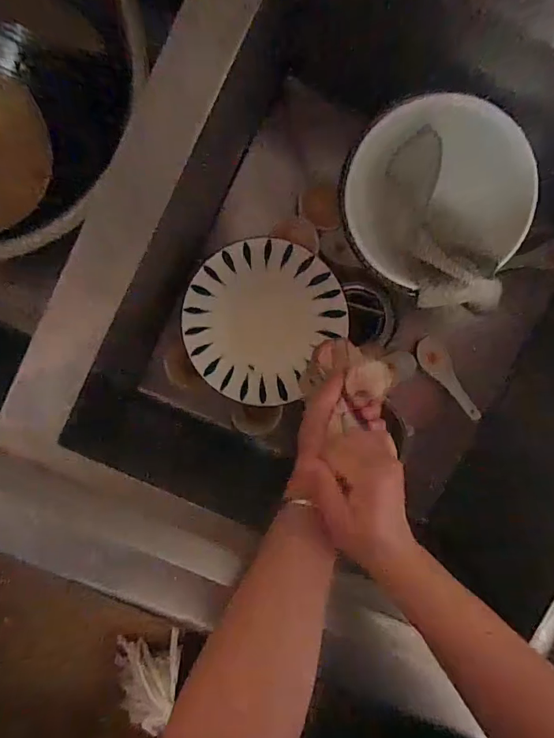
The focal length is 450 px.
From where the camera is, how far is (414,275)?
0.46 meters

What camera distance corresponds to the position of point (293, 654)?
32.4 centimetres

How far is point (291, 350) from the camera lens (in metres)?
0.56

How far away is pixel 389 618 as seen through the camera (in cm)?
34.2

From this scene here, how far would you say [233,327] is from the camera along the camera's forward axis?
1.786 ft

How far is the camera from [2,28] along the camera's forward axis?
15.09 inches

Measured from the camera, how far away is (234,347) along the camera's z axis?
55.0 centimetres

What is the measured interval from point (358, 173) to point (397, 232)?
0.07 m

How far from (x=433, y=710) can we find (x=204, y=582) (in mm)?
183

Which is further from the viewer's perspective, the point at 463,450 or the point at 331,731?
the point at 463,450

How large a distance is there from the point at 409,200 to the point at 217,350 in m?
0.27

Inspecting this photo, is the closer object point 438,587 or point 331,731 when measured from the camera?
point 331,731

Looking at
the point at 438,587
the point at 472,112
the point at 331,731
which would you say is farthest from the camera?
the point at 472,112

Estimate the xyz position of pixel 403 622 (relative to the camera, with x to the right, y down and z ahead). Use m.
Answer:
(0.095, 0.192, 0.340)

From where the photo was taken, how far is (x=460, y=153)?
1.483 feet

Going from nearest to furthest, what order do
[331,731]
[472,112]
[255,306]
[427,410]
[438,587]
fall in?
[331,731] → [438,587] → [472,112] → [255,306] → [427,410]

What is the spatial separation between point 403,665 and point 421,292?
12.91 inches

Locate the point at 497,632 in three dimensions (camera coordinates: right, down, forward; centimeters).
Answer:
(16.2, 19.4, 33.2)

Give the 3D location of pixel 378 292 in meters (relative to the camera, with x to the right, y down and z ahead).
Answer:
(0.134, -0.101, 0.595)

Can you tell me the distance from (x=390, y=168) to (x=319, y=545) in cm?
35.8

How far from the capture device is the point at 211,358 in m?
0.54

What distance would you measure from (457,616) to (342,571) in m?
0.09

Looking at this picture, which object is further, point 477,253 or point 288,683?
point 477,253
